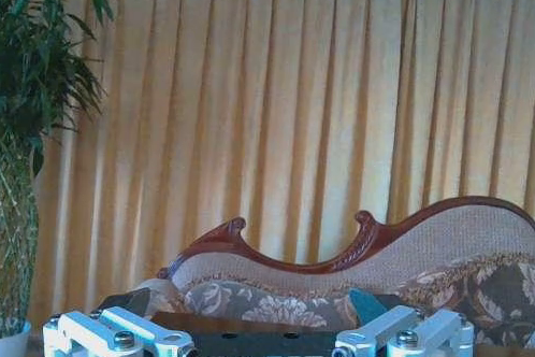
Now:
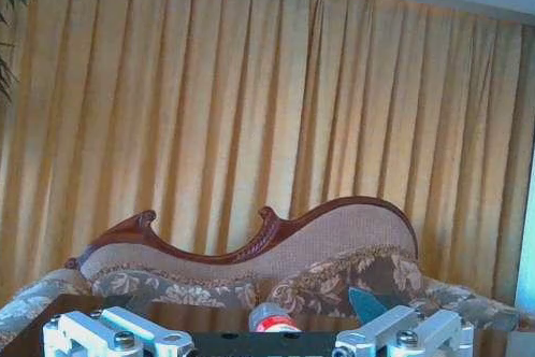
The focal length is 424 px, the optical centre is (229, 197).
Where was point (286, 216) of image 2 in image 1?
[384, 221]
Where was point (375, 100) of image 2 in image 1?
[483, 88]
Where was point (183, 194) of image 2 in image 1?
[271, 200]
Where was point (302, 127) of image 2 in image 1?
[398, 123]
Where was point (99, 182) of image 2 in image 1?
[186, 190]
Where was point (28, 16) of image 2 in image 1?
[116, 33]
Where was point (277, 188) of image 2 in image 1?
[372, 191]
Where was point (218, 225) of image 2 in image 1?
[309, 231]
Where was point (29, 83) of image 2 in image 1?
[118, 97]
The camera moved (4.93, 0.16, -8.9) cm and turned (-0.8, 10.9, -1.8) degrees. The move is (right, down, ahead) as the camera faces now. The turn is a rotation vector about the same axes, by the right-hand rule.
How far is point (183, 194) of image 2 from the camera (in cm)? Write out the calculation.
In image 1: (271, 200)
Lens distortion: small
Without the rotation = (271, 200) rotated by (0.8, -10.9, 1.8) degrees = (190, 194)
Parallax in x = 190 - 183 = 7 px, too small to triangulate
Depth by eye ≈ 250.4 cm
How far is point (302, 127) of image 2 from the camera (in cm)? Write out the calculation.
In image 1: (398, 123)
Lens distortion: small
Without the rotation = (398, 123) rotated by (0.8, -10.9, 1.8) degrees = (313, 125)
Parallax in x = 313 - 302 = 11 px
Pixels from centre = 313 - 229 = 84 px
Depth = (focal length · move right - pixels from centre · move ahead) / parallax = (424 · 4.93 - 84 · (-8.9)) / 11 = (2090.32 - (-747.6)) / 11 = 2837.92 / 11 = 258.0 cm
